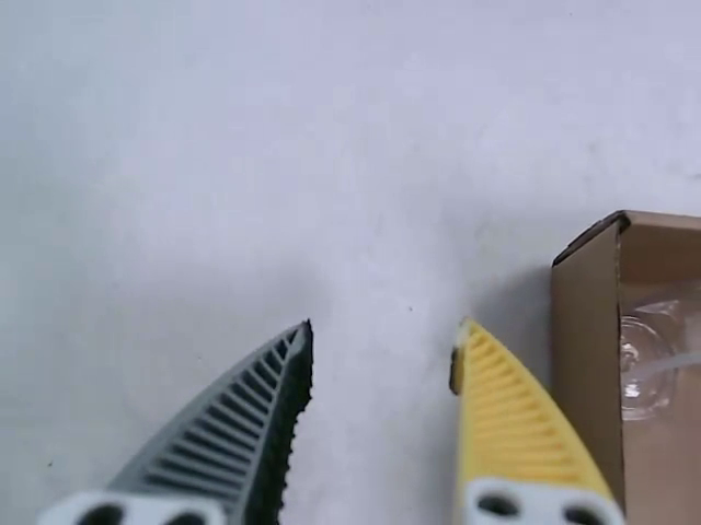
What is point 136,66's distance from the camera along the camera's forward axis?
21.6 cm

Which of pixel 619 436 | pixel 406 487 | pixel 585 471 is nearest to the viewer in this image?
pixel 585 471

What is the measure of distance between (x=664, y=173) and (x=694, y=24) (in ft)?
0.273

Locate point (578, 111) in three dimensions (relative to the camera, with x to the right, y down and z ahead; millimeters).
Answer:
(106, -65, 222)

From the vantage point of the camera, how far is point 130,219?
0.200 meters

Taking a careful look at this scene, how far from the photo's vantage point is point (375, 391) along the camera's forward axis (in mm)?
187

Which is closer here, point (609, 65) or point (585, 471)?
point (585, 471)

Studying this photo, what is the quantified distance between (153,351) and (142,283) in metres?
0.027

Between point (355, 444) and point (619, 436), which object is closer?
point (619, 436)

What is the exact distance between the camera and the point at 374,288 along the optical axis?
0.197m

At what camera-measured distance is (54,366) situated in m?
0.185

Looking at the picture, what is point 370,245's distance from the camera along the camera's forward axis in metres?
0.201

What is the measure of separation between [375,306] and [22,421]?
13.5 centimetres

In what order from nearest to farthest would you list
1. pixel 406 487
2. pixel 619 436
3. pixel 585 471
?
1. pixel 585 471
2. pixel 619 436
3. pixel 406 487

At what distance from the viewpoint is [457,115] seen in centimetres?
21.9

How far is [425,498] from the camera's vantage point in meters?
0.179

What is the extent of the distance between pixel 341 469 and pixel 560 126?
0.557 ft

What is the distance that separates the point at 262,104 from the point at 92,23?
0.278 ft

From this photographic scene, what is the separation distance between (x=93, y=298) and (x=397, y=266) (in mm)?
118

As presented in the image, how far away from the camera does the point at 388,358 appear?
0.623 feet

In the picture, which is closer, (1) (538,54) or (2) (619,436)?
(2) (619,436)

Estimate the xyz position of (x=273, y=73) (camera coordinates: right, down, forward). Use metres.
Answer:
(-0.029, -0.080, 0.219)

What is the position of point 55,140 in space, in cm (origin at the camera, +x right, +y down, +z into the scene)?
(-11.8, -4.8, 20.7)
